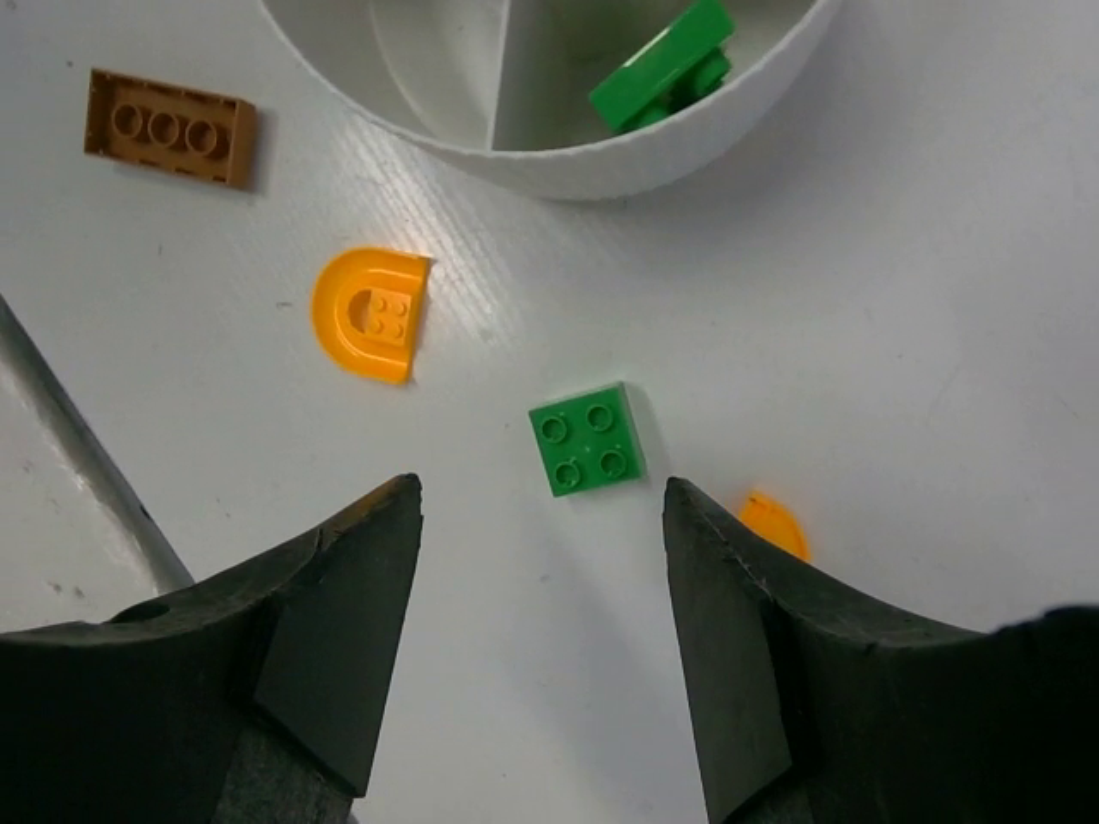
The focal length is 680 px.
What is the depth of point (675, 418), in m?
0.24
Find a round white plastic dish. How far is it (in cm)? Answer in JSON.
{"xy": [414, 84], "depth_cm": 21.4}
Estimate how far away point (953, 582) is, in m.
0.23
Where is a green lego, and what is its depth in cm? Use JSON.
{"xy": [586, 436], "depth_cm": 22.8}
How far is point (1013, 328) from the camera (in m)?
0.21
